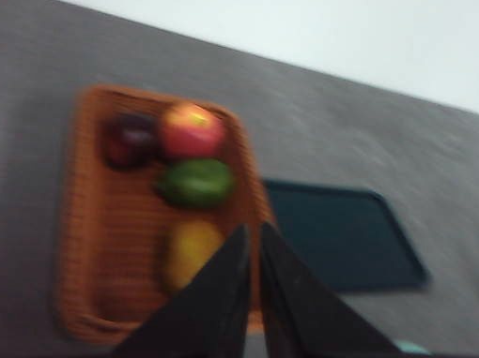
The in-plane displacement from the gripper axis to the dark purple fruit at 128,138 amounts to 13.4 cm to the left and 9.0 cm down.
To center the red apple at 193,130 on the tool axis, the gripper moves 7.0 cm to the left and 9.2 cm down.
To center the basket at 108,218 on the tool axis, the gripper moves 14.5 cm to the left and 15.5 cm down.
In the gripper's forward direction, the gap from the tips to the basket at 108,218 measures 25.9 cm.
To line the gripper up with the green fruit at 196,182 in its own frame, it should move 6.2 cm to the left and 13.3 cm down.
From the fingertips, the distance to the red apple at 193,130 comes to 36.0 cm.
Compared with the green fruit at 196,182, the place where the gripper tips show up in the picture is lower.
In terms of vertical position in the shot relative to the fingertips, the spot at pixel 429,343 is further down.
